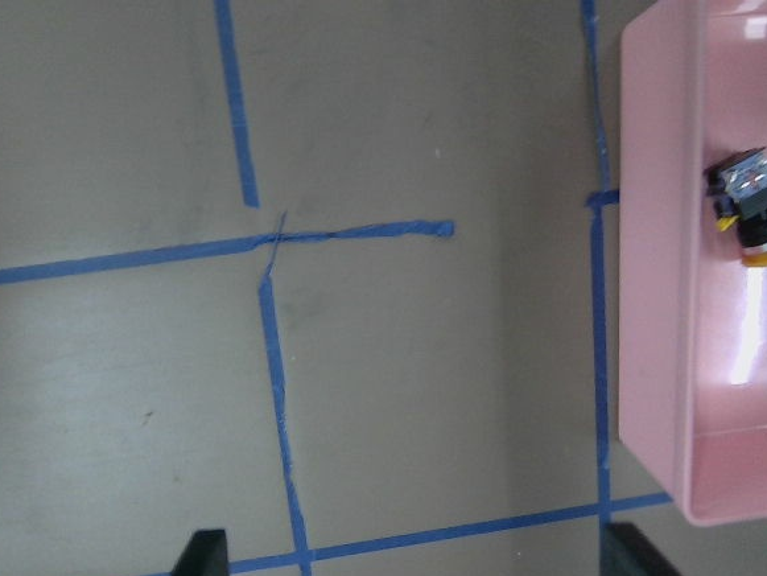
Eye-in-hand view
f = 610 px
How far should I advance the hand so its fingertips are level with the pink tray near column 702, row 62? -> 180 mm
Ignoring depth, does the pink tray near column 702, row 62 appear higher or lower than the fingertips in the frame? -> Higher
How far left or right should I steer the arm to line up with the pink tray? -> Right 164 mm
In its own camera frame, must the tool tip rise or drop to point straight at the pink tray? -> Up
